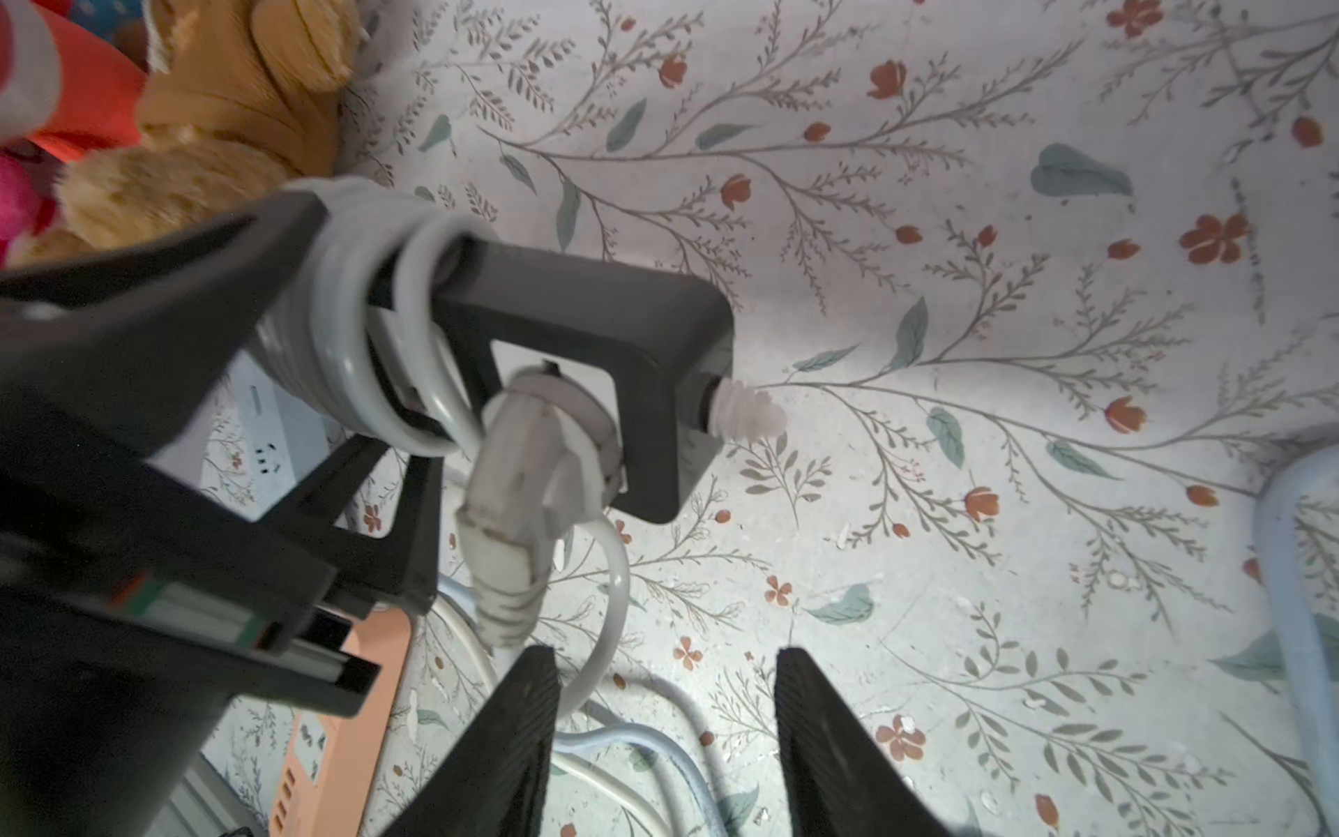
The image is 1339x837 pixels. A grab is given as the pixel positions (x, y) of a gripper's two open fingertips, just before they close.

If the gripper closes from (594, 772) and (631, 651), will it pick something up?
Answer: No

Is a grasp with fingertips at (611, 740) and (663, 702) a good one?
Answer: No

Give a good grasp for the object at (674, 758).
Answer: [[635, 754], [656, 693]]

